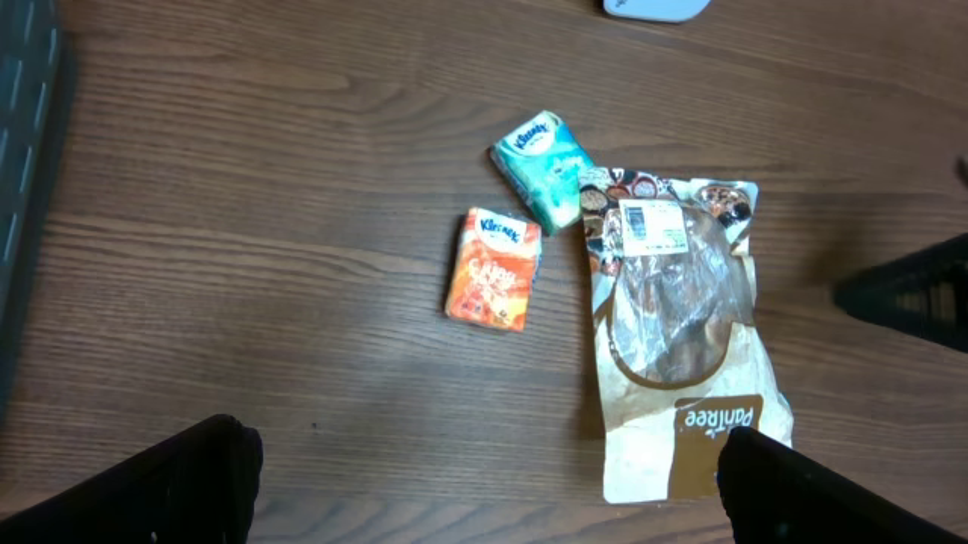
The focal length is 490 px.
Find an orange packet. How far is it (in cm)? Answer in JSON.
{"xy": [499, 250], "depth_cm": 32.0}
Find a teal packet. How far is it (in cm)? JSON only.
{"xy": [539, 157], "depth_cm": 33.8}
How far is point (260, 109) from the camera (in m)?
0.327
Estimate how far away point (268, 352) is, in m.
0.309
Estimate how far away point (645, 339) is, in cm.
33.5
